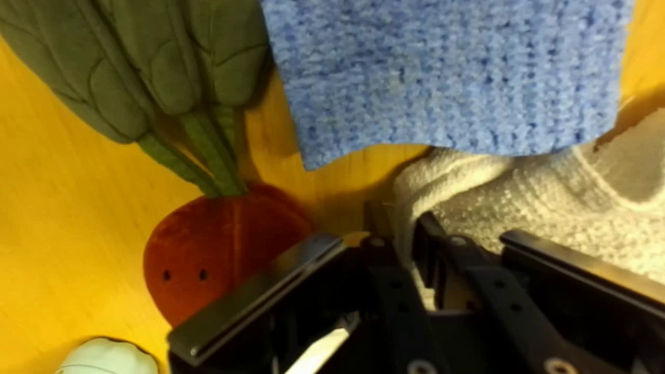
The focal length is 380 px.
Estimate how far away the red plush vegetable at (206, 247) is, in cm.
16.2
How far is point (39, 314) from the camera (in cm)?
26.9
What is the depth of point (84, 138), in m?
0.176
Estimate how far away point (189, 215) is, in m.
0.155
